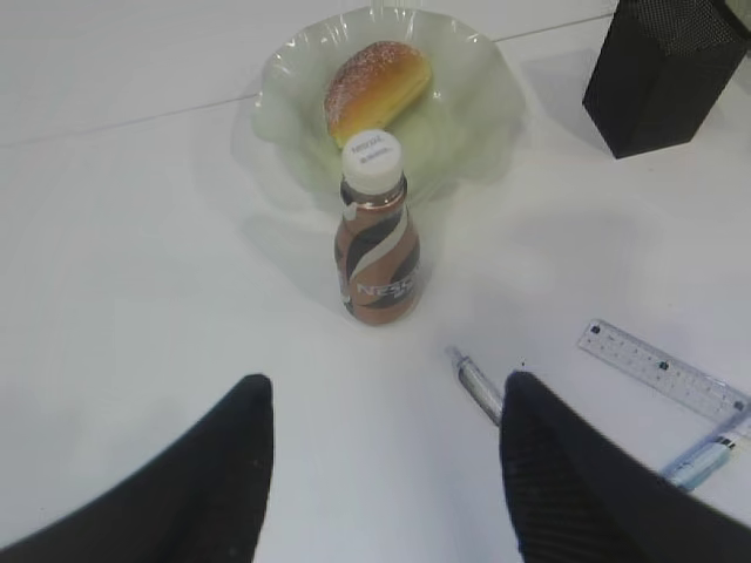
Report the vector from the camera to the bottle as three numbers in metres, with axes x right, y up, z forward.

(0.001, 0.010, 0.342)

